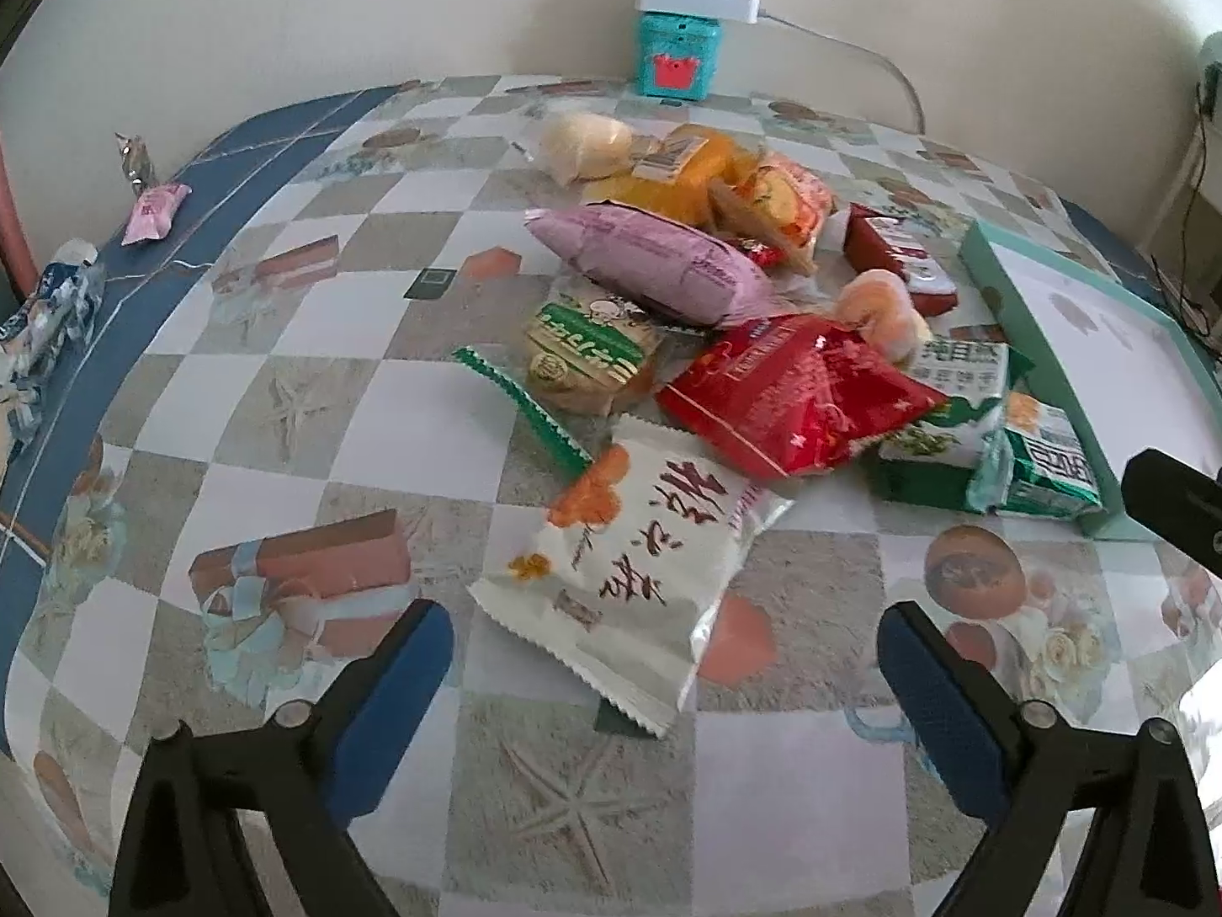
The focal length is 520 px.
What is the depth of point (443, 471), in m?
0.17
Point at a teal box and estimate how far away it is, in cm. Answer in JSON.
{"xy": [679, 48], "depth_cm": 37.6}
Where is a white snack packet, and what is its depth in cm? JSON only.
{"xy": [632, 562], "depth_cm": 14.0}
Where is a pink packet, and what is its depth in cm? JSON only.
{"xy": [674, 269], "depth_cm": 19.1}
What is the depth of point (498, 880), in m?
0.10
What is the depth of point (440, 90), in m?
0.41
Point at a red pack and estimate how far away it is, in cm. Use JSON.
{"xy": [796, 394], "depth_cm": 15.4}
